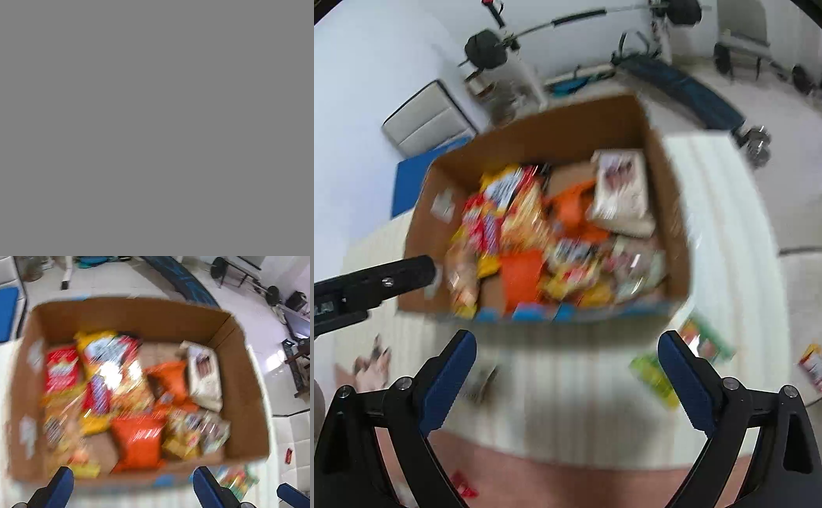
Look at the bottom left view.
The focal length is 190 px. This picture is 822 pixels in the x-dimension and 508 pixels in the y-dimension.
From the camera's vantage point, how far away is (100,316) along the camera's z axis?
11.13 inches

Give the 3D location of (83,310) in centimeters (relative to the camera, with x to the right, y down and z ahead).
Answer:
(-10.5, -11.3, 26.5)

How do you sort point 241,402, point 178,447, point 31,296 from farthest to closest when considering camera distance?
point 31,296, point 241,402, point 178,447

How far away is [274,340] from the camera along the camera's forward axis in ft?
5.315

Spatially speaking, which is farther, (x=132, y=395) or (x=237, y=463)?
(x=132, y=395)

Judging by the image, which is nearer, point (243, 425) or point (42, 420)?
point (42, 420)

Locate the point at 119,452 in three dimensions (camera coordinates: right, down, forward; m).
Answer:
(-0.053, 0.104, 0.266)

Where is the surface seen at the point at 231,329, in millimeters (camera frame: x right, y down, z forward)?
(134, -95, 308)

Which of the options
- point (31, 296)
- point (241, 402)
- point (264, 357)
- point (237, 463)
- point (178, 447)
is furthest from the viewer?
point (264, 357)

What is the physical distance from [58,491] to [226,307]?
6.048 ft

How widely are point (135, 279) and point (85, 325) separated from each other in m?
1.446

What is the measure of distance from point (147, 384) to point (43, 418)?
16.5cm

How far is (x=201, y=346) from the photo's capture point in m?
0.385

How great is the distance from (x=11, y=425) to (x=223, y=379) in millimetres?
331

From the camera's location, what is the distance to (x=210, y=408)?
12.33 inches

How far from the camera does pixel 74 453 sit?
0.728 feet

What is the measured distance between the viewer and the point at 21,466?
162 millimetres

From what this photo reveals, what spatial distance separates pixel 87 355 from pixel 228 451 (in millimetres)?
282

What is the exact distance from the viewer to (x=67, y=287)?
4.304 feet

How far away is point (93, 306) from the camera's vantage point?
262 millimetres

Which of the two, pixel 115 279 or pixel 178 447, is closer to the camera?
pixel 178 447

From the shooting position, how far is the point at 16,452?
15.8cm

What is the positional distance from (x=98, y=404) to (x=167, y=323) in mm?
179
